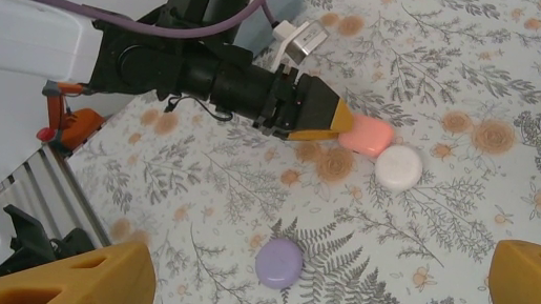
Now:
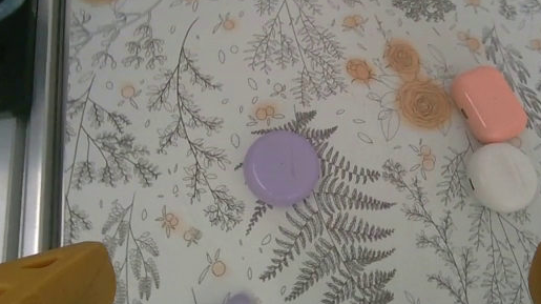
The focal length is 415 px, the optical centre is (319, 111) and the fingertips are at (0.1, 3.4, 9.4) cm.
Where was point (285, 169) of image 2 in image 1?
[278, 262]
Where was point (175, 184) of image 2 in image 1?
out of view
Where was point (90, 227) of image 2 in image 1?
out of view
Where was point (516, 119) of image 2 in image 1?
[384, 131]
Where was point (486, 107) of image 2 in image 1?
[365, 139]
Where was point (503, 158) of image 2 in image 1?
[389, 158]
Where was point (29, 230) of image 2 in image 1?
out of view
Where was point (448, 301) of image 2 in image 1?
[417, 260]
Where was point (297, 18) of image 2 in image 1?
[240, 178]
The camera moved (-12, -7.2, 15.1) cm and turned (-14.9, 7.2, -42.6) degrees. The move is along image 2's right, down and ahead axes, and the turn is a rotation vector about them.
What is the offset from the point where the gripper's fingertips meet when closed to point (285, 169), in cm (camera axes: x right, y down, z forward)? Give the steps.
In image 1: (278, 262)
Lens distortion: small
With the camera's turn undone = (278, 262) rotated by (14.9, -7.2, 42.6) degrees = (178, 76)
Shift in x = 178 - 285 = -107 px
Pixels from centre = 178 - 319 = -141 px
Depth = (focal length * move right - pixels from centre * move ahead) / shift = (415 * (-12) - (-141) * 15.1) / (-107) = (-4980 - (-2129.1)) / (-107) = -2850.9 / (-107) = 26.6 cm
Right of the camera = (x - centre x) * depth / focal length = (285 - 319) * 26.6 / 415 = -2.2 cm
Down from the camera = (y - centre y) * depth / focal length = (169 - 111) * 26.6 / 415 = 3.7 cm
From the fingertips = (right, down, depth) - fingertips = (-2.2, 3.7, 26.6) - (0.1, 3.4, 9.4) = (-2.3, 0.3, 17.2) cm
Would the fingertips close on that exact spot? no
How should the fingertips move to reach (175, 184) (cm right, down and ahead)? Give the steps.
In image 1: out of view, so can't triangulate
Depth ≈ 26.9 cm
Right of the camera = (x - centre x) * depth / focal length = (175 - 319) * 26.9 / 415 = -9.3 cm
Down from the camera = (y - centre y) * depth / focal length = (184 - 111) * 26.9 / 415 = 4.7 cm
From the fingertips = (right, down, depth) - fingertips = (-9.3, 4.7, 26.9) - (0.1, 3.4, 9.4) = (-9.4, 1.3, 17.5) cm
Would the fingertips close on that exact spot? no
